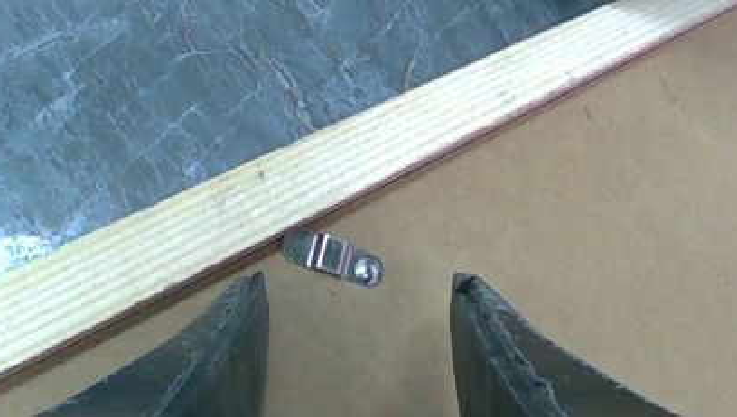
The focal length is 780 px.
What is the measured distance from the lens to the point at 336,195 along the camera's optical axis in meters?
0.16

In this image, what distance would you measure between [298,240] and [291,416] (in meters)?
0.04

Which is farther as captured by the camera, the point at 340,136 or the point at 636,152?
the point at 636,152

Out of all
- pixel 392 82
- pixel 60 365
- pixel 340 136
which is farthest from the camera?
pixel 392 82

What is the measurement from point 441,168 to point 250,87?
0.158 ft

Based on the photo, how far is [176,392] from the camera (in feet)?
0.29

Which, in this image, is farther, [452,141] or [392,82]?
[392,82]

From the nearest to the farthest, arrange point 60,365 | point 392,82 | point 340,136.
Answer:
point 60,365
point 340,136
point 392,82

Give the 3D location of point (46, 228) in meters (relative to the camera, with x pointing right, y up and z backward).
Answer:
(-0.064, -0.004, -0.155)

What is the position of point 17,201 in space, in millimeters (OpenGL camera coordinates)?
(-70, 1, -154)

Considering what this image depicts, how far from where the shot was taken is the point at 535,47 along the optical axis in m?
0.19

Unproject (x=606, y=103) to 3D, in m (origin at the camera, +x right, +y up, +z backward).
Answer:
(0.063, 0.028, -0.208)

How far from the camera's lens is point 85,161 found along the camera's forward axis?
0.16 m

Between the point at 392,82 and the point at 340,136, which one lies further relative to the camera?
the point at 392,82

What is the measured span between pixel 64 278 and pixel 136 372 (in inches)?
1.81

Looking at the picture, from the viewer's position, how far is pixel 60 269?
0.13 meters

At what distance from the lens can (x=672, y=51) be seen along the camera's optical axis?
0.22 metres

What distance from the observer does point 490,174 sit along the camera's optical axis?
0.613 ft

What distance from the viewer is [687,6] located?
218 mm

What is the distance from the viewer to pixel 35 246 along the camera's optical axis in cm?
15.3

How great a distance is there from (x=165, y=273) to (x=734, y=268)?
0.498ft

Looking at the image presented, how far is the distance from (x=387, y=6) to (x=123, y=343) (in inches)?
4.29

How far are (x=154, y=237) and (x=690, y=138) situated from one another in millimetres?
151
